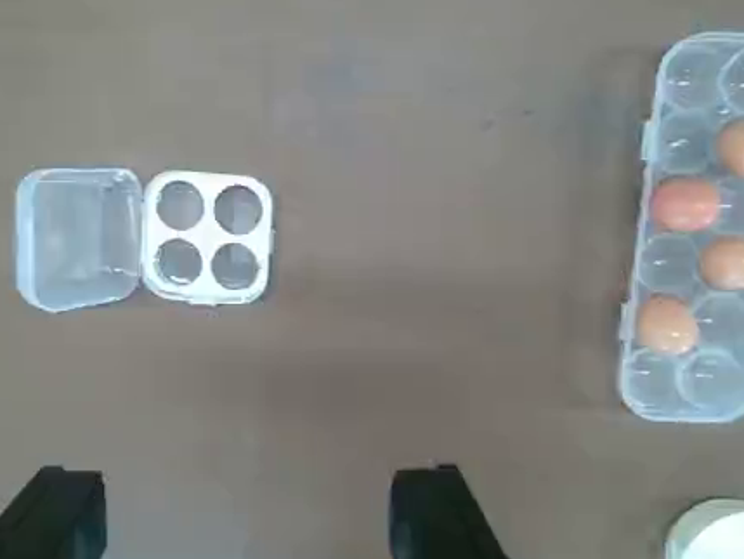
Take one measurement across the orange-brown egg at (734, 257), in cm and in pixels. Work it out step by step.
Physical size ≈ 3.9 cm
Edge pixels: (734, 238), (734, 289)
Size in pixels = 289 − 238 = 51 px
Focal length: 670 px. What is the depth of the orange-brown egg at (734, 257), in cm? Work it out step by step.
Distance = focal length × physical size ÷ size in pixels = 670 × 3.9 ÷ 51 = 51.2 cm
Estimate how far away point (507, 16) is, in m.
0.53
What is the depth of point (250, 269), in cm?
55.7
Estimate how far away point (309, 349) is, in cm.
58.3
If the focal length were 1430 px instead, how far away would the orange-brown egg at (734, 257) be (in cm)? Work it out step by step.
Distance = focal length × physical size ÷ size in pixels = 1430 × 3.9 ÷ 51 = 109.4 cm
